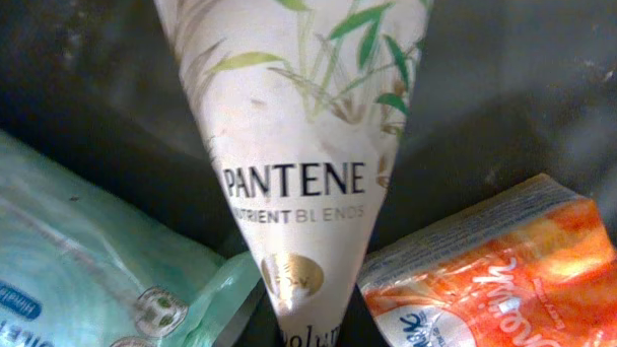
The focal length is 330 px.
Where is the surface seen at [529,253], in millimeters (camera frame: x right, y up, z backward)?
(64, -23, -93)

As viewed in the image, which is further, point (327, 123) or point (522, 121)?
point (522, 121)

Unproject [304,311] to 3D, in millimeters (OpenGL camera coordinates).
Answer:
(-1, -29, -69)

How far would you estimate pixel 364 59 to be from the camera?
0.07m

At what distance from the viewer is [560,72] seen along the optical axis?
0.10 m

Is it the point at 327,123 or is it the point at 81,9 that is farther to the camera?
the point at 81,9

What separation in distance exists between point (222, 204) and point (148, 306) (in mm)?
41

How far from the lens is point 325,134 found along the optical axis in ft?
0.21

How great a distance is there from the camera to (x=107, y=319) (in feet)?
0.28

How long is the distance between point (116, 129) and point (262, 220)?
0.08m

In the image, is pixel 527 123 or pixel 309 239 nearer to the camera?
pixel 309 239

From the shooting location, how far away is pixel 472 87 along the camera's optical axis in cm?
10.4

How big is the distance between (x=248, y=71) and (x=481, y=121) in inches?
3.17

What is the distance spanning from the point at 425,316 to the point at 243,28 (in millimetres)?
94

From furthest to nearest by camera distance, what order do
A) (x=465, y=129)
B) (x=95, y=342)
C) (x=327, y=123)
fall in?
1. (x=465, y=129)
2. (x=95, y=342)
3. (x=327, y=123)

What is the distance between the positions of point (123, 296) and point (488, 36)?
0.425 feet

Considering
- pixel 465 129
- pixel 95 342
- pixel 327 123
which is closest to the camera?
pixel 327 123

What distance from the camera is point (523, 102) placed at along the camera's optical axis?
0.10 metres

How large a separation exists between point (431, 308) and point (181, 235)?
86mm

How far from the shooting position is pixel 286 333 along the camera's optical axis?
0.06 metres

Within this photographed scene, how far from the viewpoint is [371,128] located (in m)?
0.07

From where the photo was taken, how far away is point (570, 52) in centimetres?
10.0

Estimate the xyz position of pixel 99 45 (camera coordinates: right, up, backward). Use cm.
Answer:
(-6.7, 4.1, -10.7)
